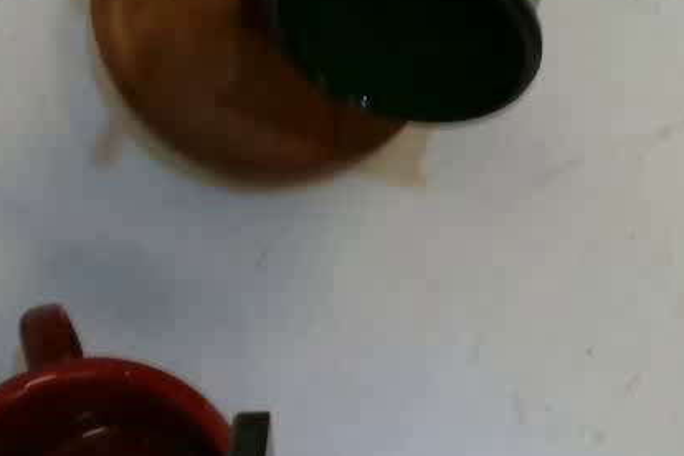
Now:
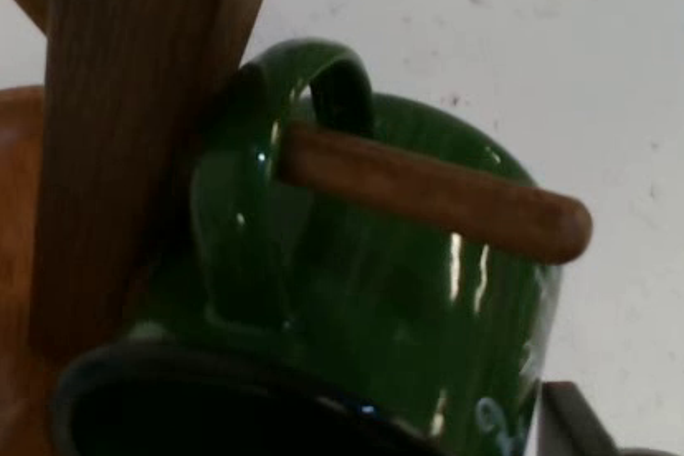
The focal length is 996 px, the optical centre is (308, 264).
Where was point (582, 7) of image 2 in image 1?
out of view
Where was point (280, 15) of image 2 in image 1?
out of view
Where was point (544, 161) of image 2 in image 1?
out of view
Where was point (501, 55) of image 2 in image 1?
out of view
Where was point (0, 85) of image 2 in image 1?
out of view
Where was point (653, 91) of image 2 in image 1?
out of view
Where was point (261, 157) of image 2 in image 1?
out of view
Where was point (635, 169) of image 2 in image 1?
out of view
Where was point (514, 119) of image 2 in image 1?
out of view
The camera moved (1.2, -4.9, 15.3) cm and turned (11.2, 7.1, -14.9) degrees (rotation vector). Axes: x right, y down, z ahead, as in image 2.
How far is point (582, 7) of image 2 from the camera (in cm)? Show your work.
In image 1: out of view, so can't triangulate
Depth by eye ≈ 39.3 cm
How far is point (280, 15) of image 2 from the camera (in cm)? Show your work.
In image 1: out of view, so can't triangulate
Depth by eye ≈ 35.3 cm
